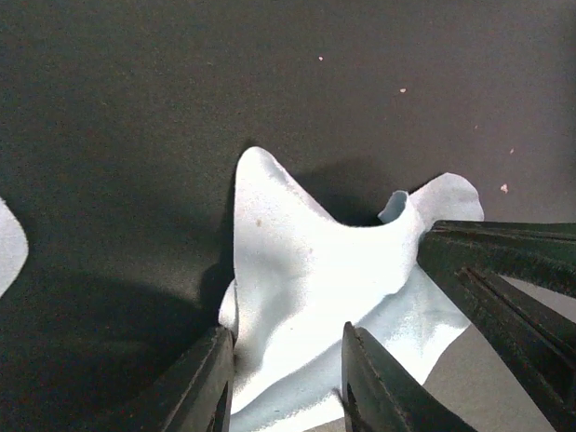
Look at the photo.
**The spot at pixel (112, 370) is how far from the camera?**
~8.4 centimetres

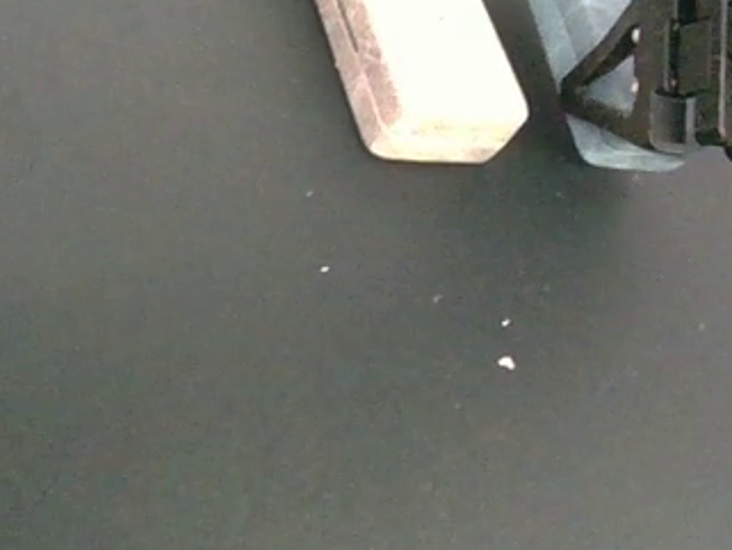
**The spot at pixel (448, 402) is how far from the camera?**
~32.3 centimetres

